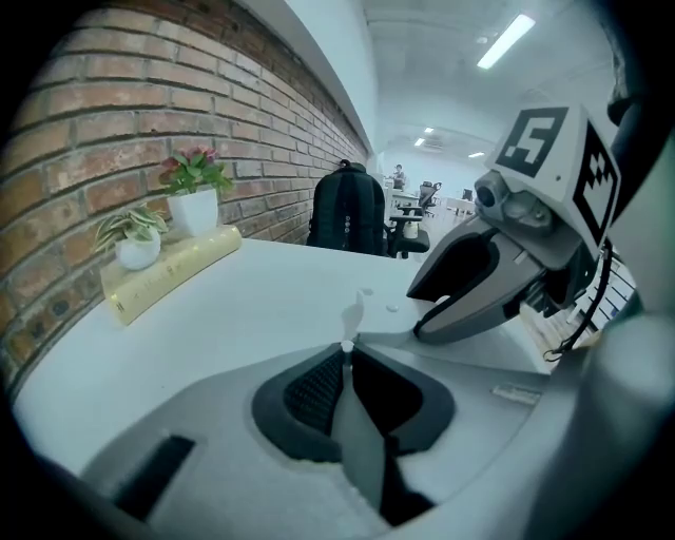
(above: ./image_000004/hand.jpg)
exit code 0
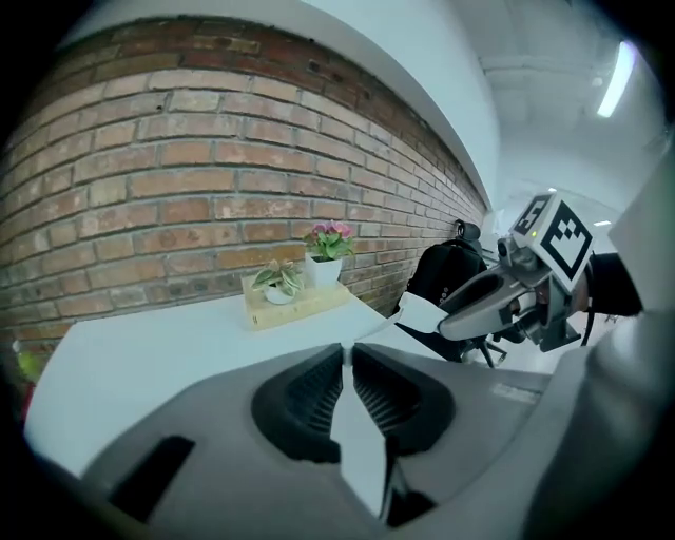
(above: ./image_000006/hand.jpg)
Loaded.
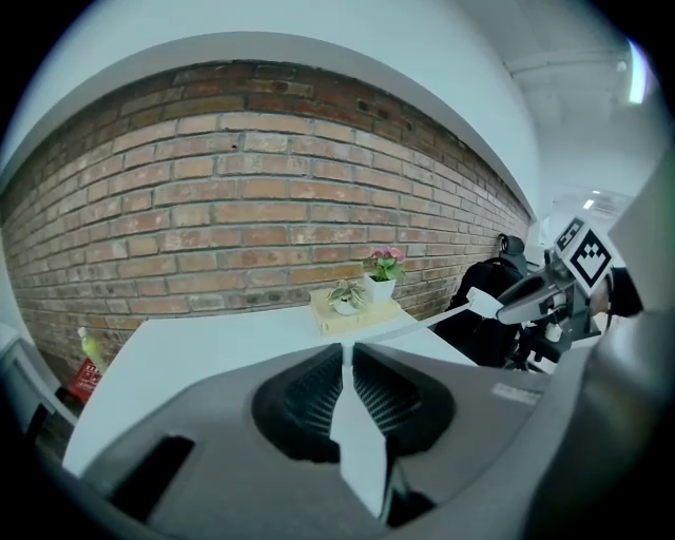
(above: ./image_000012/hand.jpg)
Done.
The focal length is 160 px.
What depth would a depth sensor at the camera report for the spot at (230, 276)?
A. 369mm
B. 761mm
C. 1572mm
A. 369mm

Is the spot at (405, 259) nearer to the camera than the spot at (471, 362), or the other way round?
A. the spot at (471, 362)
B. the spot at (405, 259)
A. the spot at (471, 362)

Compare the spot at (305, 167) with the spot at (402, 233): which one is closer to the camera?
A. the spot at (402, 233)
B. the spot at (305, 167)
B. the spot at (305, 167)

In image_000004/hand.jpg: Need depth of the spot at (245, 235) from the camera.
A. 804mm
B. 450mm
B. 450mm

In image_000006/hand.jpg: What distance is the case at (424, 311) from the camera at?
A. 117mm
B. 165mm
B. 165mm

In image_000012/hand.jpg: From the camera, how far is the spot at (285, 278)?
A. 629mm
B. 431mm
B. 431mm

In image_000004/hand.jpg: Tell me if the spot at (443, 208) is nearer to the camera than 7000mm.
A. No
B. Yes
B. Yes

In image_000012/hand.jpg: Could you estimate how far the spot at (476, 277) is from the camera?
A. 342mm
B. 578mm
B. 578mm

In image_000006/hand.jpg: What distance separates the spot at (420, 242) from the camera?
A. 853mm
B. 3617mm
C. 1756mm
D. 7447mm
A. 853mm

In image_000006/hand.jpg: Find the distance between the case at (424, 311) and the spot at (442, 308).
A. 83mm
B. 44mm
B. 44mm

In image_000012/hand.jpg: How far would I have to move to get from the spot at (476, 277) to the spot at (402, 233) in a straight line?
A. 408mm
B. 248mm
A. 408mm

